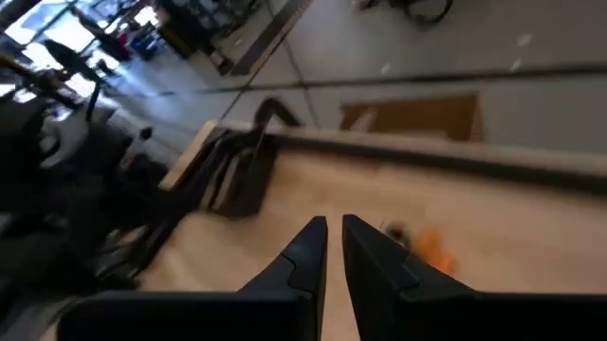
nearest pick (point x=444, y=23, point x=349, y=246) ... point x=349, y=246
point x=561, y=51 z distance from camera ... 1.30 m
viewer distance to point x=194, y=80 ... 3.79 m
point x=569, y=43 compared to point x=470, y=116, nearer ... point x=470, y=116
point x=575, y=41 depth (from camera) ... 1.30 m
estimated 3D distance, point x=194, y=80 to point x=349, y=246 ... 4.12 m
